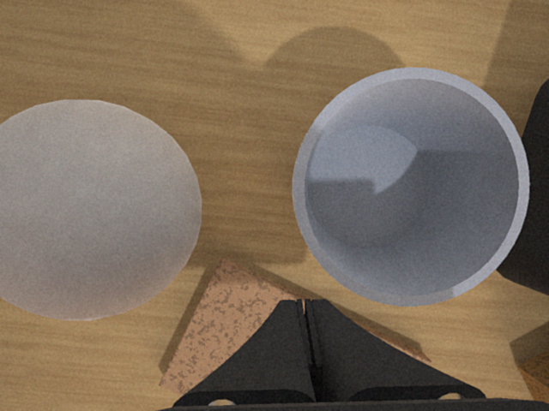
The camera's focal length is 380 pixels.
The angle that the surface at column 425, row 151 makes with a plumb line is 14 deg.
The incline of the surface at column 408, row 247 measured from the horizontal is 77 deg.
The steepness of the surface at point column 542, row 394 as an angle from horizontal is 90 deg.
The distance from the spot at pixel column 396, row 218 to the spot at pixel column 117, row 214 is 102 mm.
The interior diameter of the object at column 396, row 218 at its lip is 60 mm.
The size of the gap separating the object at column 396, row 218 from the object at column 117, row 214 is 29 mm.
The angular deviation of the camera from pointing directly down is 4 deg.
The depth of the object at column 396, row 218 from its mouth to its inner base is 43 mm.
